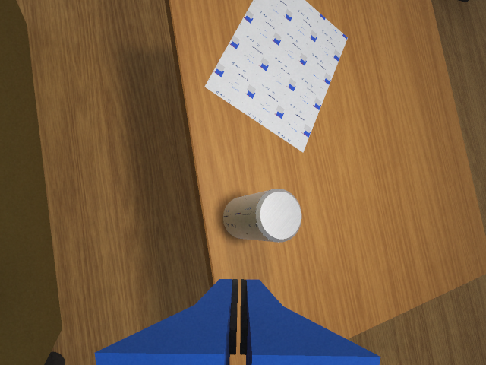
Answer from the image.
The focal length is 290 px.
Operator: With 4.5 inches more along my pointing direction, would I still be short of the can at (263,216)?
Robot: yes
Operator: Can you tell how far the point at (226,243) is from the camera?
Robot: The depth is 17.5 inches.
Operator: Looking at the image, does the can at (263,216) sit to the right of the end effector?
Robot: yes
Operator: Sideways distance, fingertips to the point at (304,214)?
Robot: 4.4 inches to the right, approximately.
Operator: How much reach is still needed along the approach axis to get level with the point at (304,214)?
Robot: 15.5 inches from the fingertips.
Operator: fingertips to the point at (219,198) under 9.4 inches?
Robot: no
Operator: left or right to line up w/ the point at (226,243)?
Robot: Left, I think.
